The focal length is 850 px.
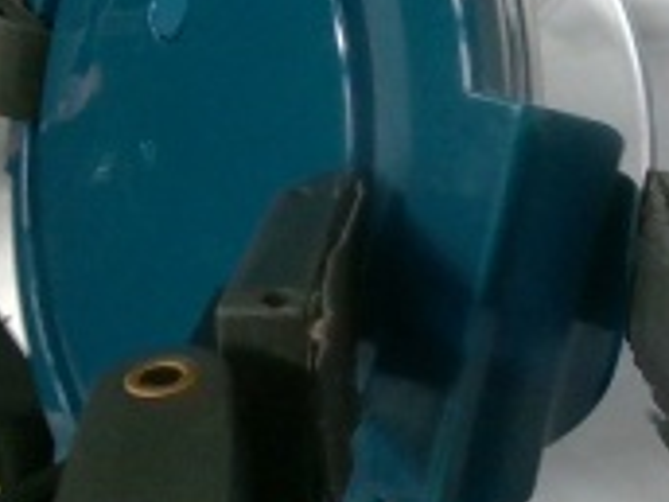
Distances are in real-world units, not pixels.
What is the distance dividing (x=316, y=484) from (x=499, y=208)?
0.105 feet

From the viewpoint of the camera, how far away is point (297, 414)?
0.241ft

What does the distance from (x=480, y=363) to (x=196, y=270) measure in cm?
7.9

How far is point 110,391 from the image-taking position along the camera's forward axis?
0.069 m

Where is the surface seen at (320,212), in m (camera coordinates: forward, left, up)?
(0.089, 0.001, 0.004)

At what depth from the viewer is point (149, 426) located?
2.55 inches

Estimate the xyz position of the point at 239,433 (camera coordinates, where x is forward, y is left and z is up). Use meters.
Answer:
(0.067, 0.007, -0.014)

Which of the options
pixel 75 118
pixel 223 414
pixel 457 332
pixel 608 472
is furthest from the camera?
pixel 75 118

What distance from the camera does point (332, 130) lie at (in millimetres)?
110

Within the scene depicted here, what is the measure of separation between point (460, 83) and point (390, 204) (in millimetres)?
17

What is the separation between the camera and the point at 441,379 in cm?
9.0

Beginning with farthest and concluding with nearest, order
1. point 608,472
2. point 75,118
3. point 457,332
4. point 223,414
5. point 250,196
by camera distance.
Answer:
point 75,118 → point 608,472 → point 250,196 → point 457,332 → point 223,414

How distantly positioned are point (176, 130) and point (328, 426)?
9.6cm

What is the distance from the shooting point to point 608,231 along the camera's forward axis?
0.097 meters

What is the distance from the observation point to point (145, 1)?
0.549ft

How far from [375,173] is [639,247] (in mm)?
32

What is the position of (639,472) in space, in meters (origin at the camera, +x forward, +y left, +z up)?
(0.161, -0.059, -0.043)

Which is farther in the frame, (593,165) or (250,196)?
(250,196)

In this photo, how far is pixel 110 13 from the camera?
17.9 cm

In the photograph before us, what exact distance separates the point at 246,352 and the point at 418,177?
0.103 ft

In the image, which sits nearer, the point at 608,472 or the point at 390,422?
the point at 390,422

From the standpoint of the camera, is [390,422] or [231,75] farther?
[231,75]

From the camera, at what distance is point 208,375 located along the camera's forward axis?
0.071 meters
